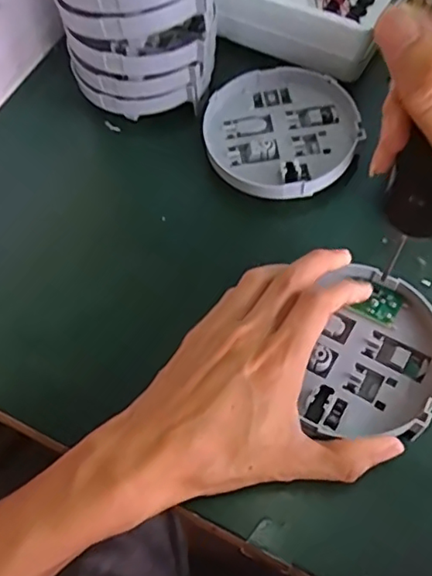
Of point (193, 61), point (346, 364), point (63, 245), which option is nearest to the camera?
point (346, 364)

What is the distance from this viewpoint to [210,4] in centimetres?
38.0

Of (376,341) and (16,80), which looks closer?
(376,341)

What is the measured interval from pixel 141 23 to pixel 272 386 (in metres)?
0.242

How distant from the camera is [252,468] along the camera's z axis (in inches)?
11.07

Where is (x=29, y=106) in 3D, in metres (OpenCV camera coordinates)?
(-0.153, -0.148, 0.474)

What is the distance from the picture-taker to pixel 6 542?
0.877 feet

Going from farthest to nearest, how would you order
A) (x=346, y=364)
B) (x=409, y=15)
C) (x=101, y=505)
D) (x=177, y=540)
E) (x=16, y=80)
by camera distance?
(x=177, y=540) → (x=16, y=80) → (x=346, y=364) → (x=101, y=505) → (x=409, y=15)

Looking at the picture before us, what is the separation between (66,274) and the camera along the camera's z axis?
61.5 cm

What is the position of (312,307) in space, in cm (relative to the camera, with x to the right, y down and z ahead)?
(5.0, 1.1, 29.7)

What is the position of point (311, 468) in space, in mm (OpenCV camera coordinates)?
(49, 92, 287)

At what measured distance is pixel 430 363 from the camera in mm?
321

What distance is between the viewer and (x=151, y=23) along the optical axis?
14.47 inches

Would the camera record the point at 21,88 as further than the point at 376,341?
Yes

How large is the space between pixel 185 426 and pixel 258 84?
0.879ft

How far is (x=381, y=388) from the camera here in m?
0.316

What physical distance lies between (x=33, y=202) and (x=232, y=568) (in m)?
0.472

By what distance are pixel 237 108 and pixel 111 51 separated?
0.315 ft

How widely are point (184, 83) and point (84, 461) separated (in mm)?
263

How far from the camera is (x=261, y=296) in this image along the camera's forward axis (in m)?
0.313

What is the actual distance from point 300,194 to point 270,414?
15.9cm

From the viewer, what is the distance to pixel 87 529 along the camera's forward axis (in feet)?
0.884

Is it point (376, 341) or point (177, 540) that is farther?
point (177, 540)
